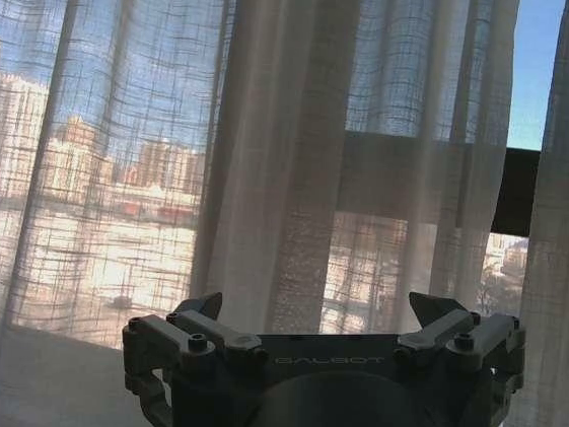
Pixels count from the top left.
true distance the point at column 30, row 235 to the point at column 113, row 334 (feet): 3.3
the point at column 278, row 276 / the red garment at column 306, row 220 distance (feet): Can't see any red garment
